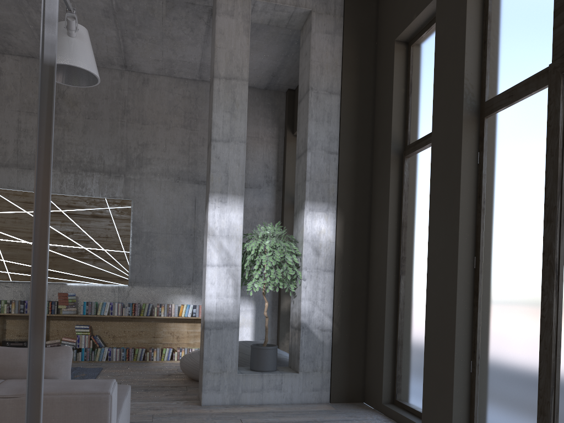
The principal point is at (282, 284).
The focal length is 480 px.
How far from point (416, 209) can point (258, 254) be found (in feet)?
6.19

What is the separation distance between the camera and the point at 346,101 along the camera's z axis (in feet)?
19.4

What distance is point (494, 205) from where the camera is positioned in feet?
13.3

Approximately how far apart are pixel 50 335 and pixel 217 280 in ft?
14.1

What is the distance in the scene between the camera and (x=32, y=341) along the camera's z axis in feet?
6.59

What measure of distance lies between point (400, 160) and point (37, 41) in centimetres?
611

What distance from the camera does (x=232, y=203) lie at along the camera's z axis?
5.60 meters

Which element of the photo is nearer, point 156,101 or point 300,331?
point 300,331

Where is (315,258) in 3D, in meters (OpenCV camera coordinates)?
(0.41, -0.31, 5.84)

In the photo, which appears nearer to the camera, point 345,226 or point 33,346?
point 33,346

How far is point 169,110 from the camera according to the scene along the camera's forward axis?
8741 millimetres

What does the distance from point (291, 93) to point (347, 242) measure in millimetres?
4443

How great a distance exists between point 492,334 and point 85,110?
7604 mm

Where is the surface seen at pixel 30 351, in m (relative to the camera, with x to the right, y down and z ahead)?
(-1.05, 0.28, 2.00)

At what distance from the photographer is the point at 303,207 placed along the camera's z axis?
5.87 meters

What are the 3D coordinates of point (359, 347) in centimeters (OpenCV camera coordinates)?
(96, 79, 598)

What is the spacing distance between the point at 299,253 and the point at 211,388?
1.90 metres

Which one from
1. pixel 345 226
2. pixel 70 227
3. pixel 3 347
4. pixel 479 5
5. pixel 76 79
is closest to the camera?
pixel 3 347

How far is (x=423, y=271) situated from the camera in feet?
16.8

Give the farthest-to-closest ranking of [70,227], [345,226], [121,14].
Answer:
[70,227] → [121,14] → [345,226]

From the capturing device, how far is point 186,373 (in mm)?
6819

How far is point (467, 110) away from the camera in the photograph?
420 cm
